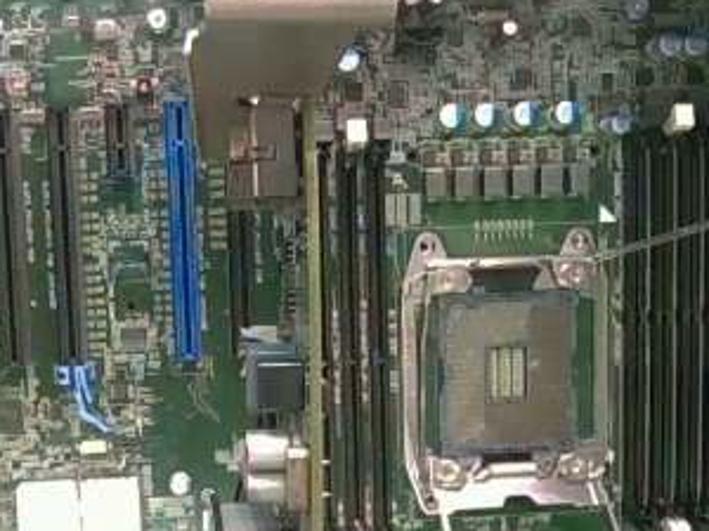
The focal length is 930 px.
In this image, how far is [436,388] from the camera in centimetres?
34.5

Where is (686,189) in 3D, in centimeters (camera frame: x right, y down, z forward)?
(11.8, -2.6, 36.0)

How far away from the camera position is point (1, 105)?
12.62 inches

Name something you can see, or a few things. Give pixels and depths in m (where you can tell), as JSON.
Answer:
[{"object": "gpu", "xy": [268, 38]}, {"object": "mobo", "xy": [102, 510], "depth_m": 0.321}]

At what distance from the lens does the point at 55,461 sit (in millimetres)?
321

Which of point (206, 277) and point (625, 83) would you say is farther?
point (625, 83)

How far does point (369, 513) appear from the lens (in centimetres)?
33.8

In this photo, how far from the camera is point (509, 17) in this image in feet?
1.16

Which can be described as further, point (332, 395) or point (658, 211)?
point (658, 211)

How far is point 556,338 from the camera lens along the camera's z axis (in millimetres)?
353

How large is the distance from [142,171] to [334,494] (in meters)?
0.14

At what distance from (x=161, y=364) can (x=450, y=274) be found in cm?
10.9

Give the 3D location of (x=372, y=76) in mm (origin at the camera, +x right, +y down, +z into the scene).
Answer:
(5, -66, 343)

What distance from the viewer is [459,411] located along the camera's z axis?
1.135 feet

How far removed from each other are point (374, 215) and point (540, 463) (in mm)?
110

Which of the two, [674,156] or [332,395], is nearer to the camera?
[332,395]

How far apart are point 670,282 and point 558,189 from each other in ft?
0.18

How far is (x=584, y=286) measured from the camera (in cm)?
35.3
